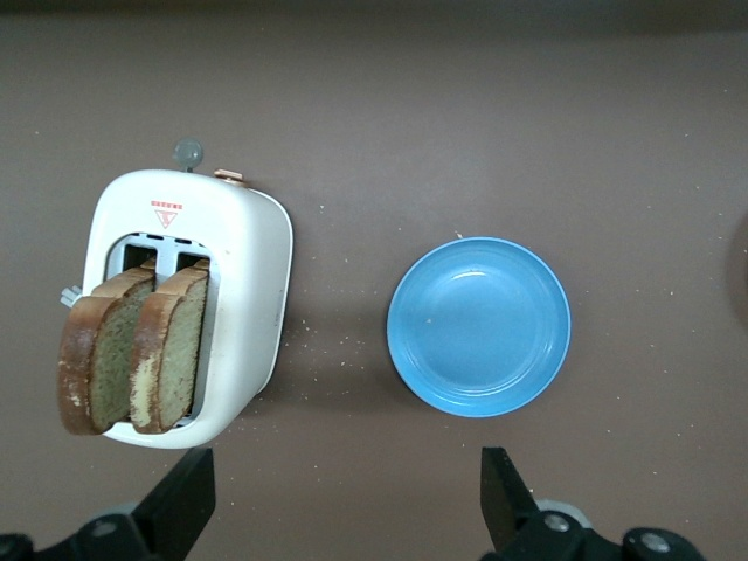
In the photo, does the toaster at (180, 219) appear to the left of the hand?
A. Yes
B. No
A
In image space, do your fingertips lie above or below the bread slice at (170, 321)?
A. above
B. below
B
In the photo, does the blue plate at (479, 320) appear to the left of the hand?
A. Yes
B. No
B
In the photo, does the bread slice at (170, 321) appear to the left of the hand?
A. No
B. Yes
B
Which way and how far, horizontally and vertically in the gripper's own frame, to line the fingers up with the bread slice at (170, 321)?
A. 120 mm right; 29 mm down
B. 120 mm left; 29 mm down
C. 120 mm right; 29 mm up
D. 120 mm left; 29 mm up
D
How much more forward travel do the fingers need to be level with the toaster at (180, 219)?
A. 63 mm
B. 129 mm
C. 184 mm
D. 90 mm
C
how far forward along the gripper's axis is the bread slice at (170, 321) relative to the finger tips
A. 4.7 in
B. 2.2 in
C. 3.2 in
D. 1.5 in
A
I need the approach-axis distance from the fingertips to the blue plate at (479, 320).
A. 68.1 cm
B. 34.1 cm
B
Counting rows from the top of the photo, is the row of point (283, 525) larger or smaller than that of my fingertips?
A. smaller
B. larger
B
